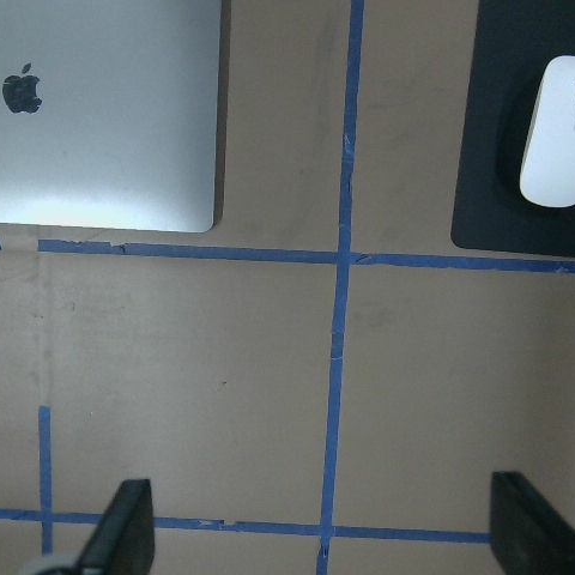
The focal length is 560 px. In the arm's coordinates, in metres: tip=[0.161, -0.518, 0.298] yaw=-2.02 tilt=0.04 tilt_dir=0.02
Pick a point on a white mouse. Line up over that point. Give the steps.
White mouse: at (568, 137)
Going straight down, the gripper lands at: (299, 329)
Offset right in the image ≈ 0.202 m
Offset up in the image ≈ 0.145 m
Image right, in the arm's axes = (cos(yaw), sin(yaw)) = (cos(-2.02), sin(-2.02)) = (-0.434, -0.901)
Image up, in the arm's axes = (-sin(yaw), cos(yaw)) = (0.901, -0.434)
Move = offset right × image right + offset up × image up = 0.202 × (-0.434, -0.901) + 0.145 × (0.901, -0.434) = (0.043, -0.245) m
Goal = tip + move = (0.161, -0.518) + (0.043, -0.245) = (0.204, -0.763) m
Length of the move = √(0.043² + (-0.245)²) = 0.249 m
Lined up to begin with (within 0.02 m)? 0.249 ≥ 0.02, so no
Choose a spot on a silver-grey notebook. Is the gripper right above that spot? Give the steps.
Silver-grey notebook: at (56, 113)
Going straight down, the gripper lands at: (299, 329)
Offset right in the image ≈ -0.185 m
Offset up in the image ≈ 0.177 m
Image right, in the arm's axes = (cos(yaw), sin(yaw)) = (cos(-2.02), sin(-2.02)) = (-0.434, -0.901)
Image up, in the arm's axes = (-sin(yaw), cos(yaw)) = (0.901, -0.434)
Move = offset right × image right + offset up × image up = -0.185 × (-0.434, -0.901) + 0.177 × (0.901, -0.434) = (0.240, 0.090) m
Goal = tip + move = (0.161, -0.518) + (0.240, 0.090) = (0.401, -0.428) m
Length of the move = √(0.240² + 0.090²) = 0.256 m
Lined up (within 0.02 m)? 0.256 ≥ 0.02, so no
